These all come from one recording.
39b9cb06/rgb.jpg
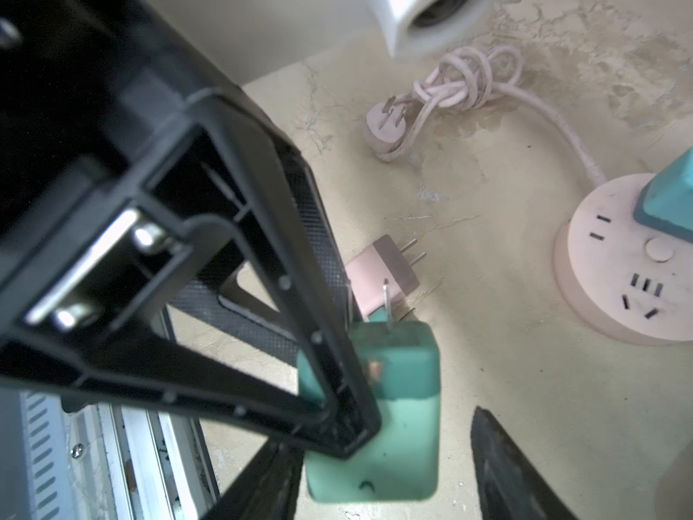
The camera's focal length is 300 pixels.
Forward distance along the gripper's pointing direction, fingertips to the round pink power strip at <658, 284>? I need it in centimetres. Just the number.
8.7

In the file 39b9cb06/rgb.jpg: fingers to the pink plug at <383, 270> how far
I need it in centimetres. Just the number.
12.5

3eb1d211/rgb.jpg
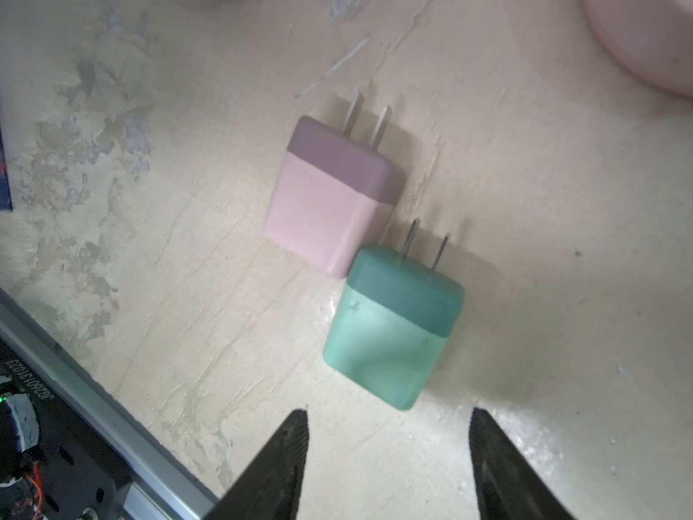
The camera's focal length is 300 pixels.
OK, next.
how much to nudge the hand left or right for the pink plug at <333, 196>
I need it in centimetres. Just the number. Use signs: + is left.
1.8

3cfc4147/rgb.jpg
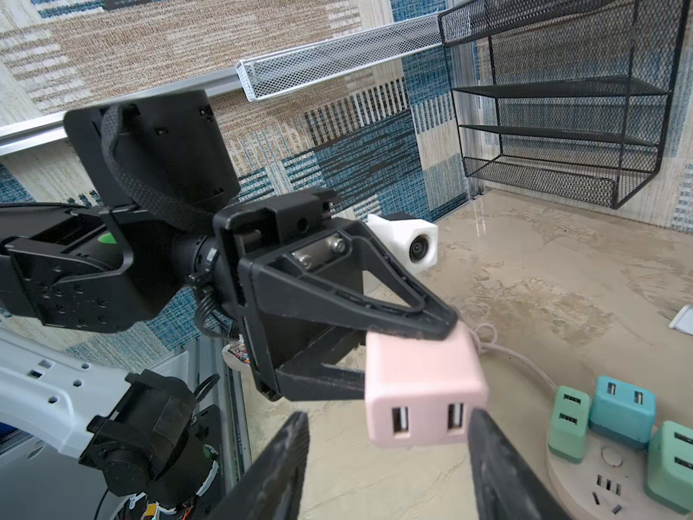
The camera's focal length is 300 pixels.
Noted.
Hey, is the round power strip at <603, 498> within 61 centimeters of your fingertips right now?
Yes.

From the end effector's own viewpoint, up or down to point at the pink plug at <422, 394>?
up

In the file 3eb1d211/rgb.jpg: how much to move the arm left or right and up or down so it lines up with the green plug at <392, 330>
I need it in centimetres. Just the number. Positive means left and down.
[-0.2, -2.1]

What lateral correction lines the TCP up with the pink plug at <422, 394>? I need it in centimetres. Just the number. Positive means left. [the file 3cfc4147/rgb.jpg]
-1.1

